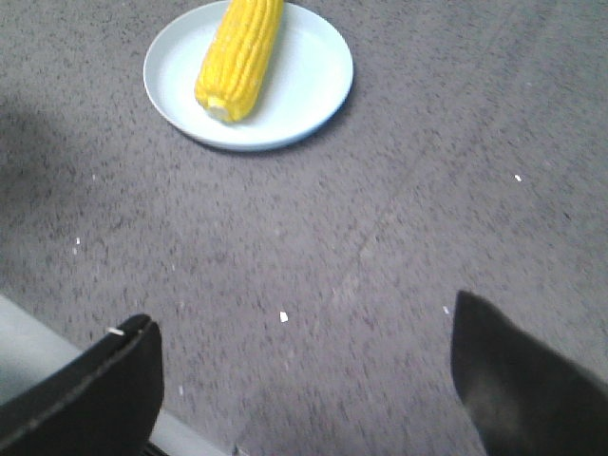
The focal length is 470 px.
What's the distance to the surface at x=356, y=316 from the camera position? Answer: The camera is 0.323 m from the surface at x=356, y=316.
How long would a straight line from the surface at x=162, y=321 to the surface at x=356, y=316 be? Answer: I'd say 0.132 m.
Say which is nearer to the lens: the surface at x=516, y=133 or the surface at x=364, y=307. Answer: The surface at x=364, y=307 sits closer.
For this image, determine the depth of the surface at x=150, y=157. Answer: Somewhere near 0.386 m.
